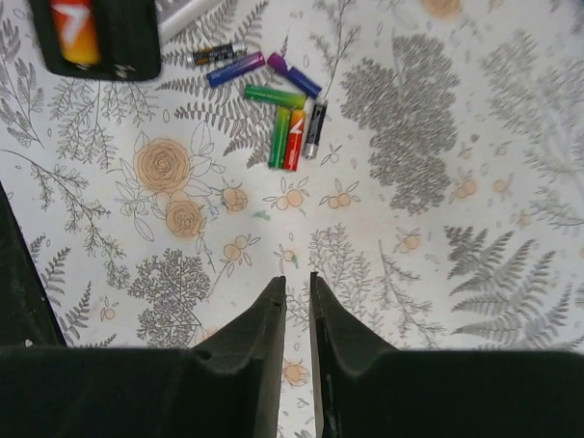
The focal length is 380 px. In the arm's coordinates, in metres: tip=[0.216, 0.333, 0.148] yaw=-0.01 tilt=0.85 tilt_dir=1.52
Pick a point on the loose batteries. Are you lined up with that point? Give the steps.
Loose batteries: pixel (281, 121)
Going straight down, the gripper lands at: (292, 257)
Offset right in the picture ≈ -0.008 m
Offset up in the picture ≈ 0.098 m
Picture right, in the arm's axes = (cos(yaw), sin(yaw)) = (cos(-0.01), sin(-0.01)) = (1.000, -0.010)
Picture up, in the arm's axes = (-sin(yaw), cos(yaw)) = (0.010, 1.000)
Move = offset right × picture right + offset up × picture up = -0.008 × (1.000, -0.010) + 0.098 × (0.010, 1.000) = (-0.007, 0.098) m
Goal = tip + move = (0.216, 0.333) + (-0.007, 0.098) = (0.209, 0.431) m
Distance to move = √((-0.007)² + 0.098²) = 0.098 m
Lined up (within 0.02 m)? 0.098 ≥ 0.02, so no
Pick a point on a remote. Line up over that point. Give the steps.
Remote: pixel (132, 39)
Going straight down, the gripper lands at: (292, 257)
Offset right in the picture ≈ -0.053 m
Offset up in the picture ≈ 0.082 m
Picture right, in the arm's axes = (cos(yaw), sin(yaw)) = (cos(-0.01), sin(-0.01)) = (1.000, -0.010)
Picture up, in the arm's axes = (-sin(yaw), cos(yaw)) = (0.010, 1.000)
Move = offset right × picture right + offset up × picture up = -0.053 × (1.000, -0.010) + 0.082 × (0.010, 1.000) = (-0.052, 0.083) m
Goal = tip + move = (0.216, 0.333) + (-0.052, 0.083) = (0.164, 0.416) m
Distance to move = √((-0.052)² + 0.083²) = 0.098 m
Already lined up (within 0.02 m)? 0.098 ≥ 0.02, so no
